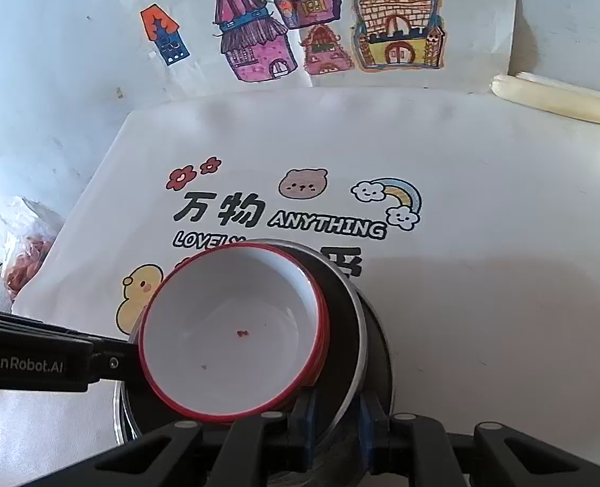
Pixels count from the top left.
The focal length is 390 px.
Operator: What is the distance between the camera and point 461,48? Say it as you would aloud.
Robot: twelve inches
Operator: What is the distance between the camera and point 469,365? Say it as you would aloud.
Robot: eight inches
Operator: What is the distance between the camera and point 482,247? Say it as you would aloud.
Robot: nine inches
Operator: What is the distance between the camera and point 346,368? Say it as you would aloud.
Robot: six inches
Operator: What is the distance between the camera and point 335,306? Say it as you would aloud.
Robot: six inches
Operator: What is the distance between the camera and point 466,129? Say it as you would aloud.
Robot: twelve inches
